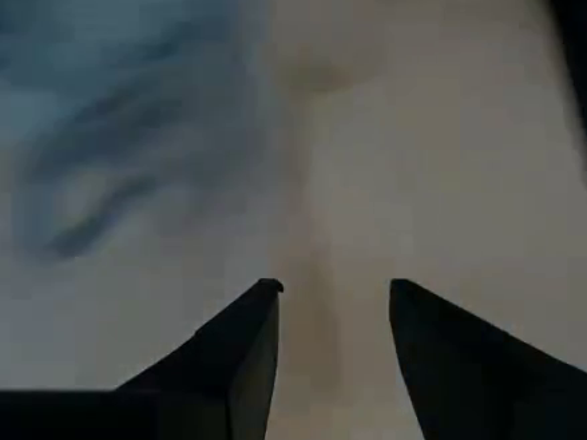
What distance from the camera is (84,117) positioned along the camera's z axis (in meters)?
0.211

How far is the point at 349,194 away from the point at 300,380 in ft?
0.274

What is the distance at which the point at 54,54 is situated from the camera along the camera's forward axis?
8.57 inches

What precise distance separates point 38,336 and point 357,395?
0.148 metres

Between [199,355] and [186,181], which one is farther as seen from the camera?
[186,181]

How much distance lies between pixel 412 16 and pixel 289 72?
6.3 centimetres

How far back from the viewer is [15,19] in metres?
0.223

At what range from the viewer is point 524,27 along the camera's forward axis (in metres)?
0.197

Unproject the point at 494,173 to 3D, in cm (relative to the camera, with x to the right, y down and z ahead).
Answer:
(8.8, -2.0, 18.9)

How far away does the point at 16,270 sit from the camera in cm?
20.4

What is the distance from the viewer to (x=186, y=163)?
0.666ft

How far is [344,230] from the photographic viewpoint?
192 mm

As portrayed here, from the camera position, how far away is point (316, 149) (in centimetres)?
19.8

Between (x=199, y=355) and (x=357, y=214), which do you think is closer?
(x=199, y=355)

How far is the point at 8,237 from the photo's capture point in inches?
8.13

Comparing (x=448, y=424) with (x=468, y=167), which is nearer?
(x=448, y=424)

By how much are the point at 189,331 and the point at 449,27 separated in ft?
0.599

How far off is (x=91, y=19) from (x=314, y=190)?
0.145 meters

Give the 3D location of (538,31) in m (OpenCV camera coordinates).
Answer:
(0.111, -0.086, 0.196)

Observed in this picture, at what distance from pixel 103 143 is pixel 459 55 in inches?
6.78

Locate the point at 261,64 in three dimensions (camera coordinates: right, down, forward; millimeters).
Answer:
(-15, -74, 206)
